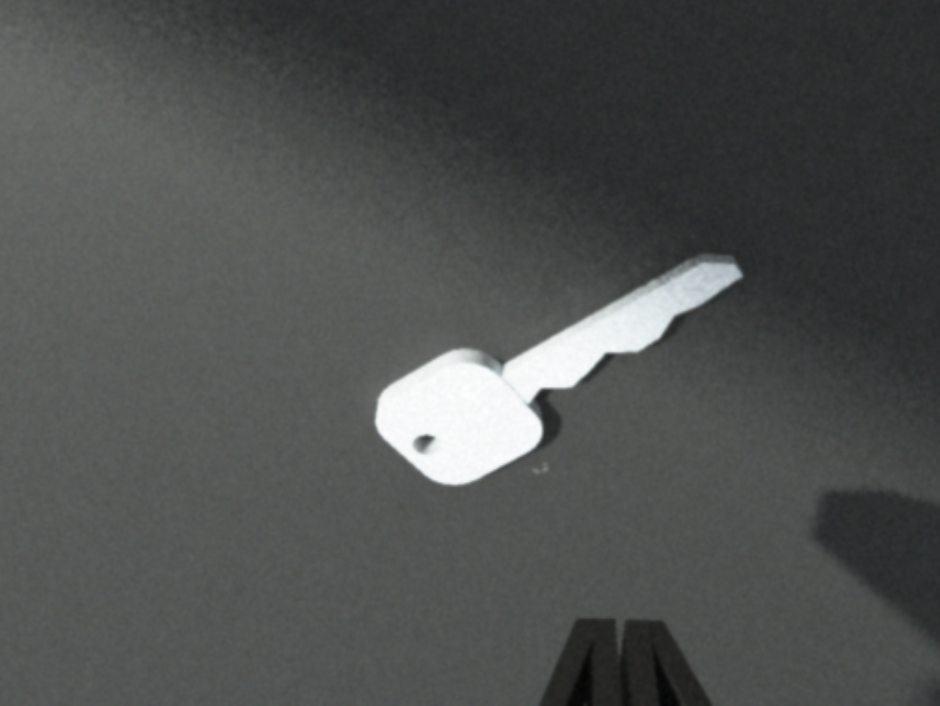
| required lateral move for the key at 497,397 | Left |
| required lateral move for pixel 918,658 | Right |
